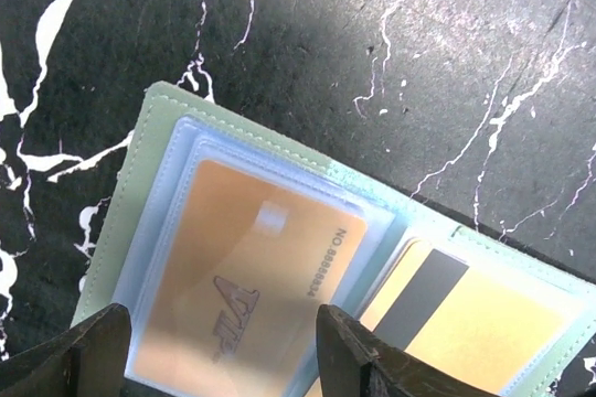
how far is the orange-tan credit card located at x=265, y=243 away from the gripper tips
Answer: Roughly 1 inch.
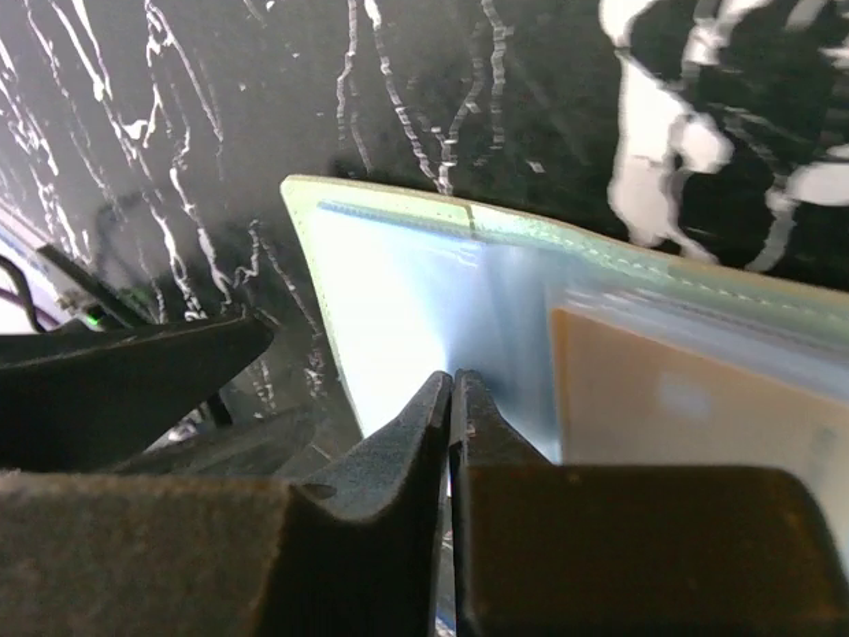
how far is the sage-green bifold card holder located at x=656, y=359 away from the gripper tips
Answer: Roughly 2 inches.
